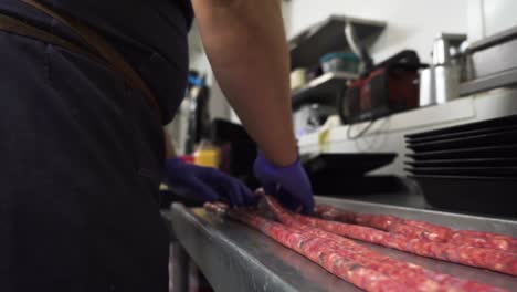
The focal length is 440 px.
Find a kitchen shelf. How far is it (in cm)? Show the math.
Position in the image: (331, 39)
Endpoints: (291, 52), (384, 22)
Apparent size = sqrt((384 - 291)^2 + (52 - 22)^2) = 98 px
Real size: about 48.0 cm
Distance from the camera = focal length * real size / apparent size = 440 * 48.0 / 98 = 215.5 cm
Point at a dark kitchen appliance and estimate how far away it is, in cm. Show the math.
Position in the image: (383, 90)
Endpoints: (341, 117), (421, 64)
Apparent size = sqrt((421 - 341)^2 + (117 - 64)^2) = 96 px
Real size: about 32.8 cm
Distance from the camera = focal length * real size / apparent size = 440 * 32.8 / 96 = 150.3 cm
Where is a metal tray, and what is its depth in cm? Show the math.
Position in the image: (346, 163)
Endpoints: (304, 165), (396, 157)
Apparent size = sqrt((396 - 304)^2 + (165 - 157)^2) = 92 px
Real size: about 25.9 cm
Distance from the camera = focal length * real size / apparent size = 440 * 25.9 / 92 = 123.9 cm
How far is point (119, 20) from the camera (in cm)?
80.0
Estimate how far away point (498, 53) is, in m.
0.994
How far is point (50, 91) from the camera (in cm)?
73.4
